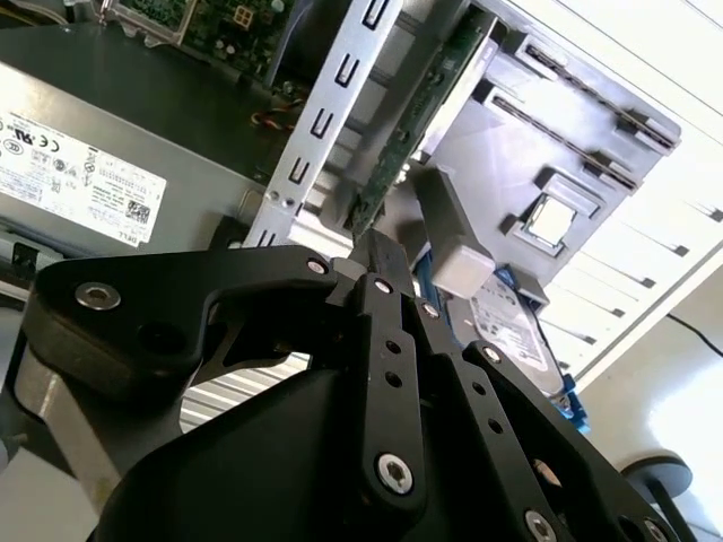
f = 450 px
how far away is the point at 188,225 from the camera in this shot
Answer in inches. 8.5 inches
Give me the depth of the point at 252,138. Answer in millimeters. 247 millimeters
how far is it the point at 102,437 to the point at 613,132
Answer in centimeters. 38.0 centimeters
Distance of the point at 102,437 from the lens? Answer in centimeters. 6.2 centimeters
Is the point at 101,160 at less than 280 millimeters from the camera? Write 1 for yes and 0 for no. 1
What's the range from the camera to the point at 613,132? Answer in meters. 0.337 meters
